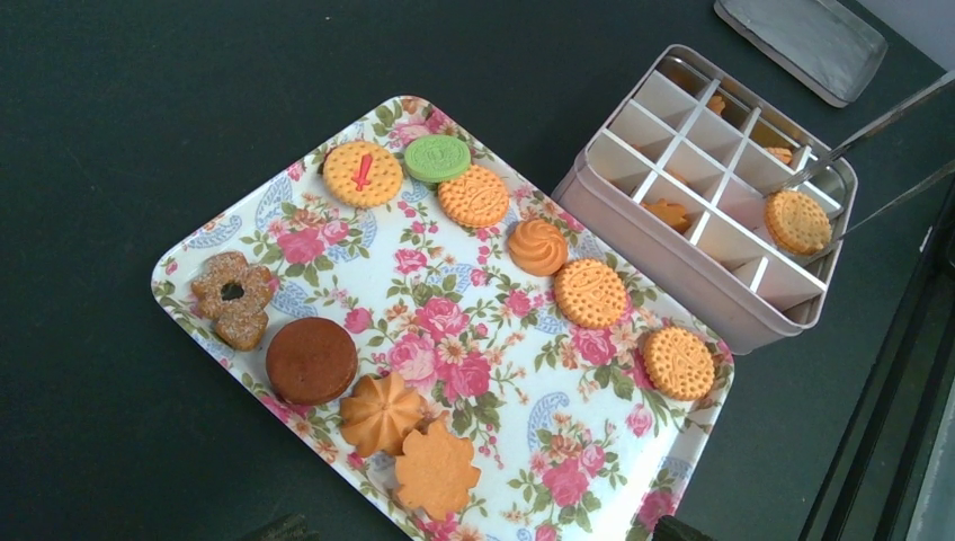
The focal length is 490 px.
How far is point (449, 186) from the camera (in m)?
0.32
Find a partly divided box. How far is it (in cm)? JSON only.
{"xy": [678, 152], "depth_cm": 35.3}
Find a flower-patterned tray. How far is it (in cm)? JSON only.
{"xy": [588, 445], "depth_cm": 28.3}
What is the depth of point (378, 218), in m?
0.31
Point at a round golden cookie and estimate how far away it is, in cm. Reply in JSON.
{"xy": [588, 286], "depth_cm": 31.7}
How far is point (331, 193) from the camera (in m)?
0.31
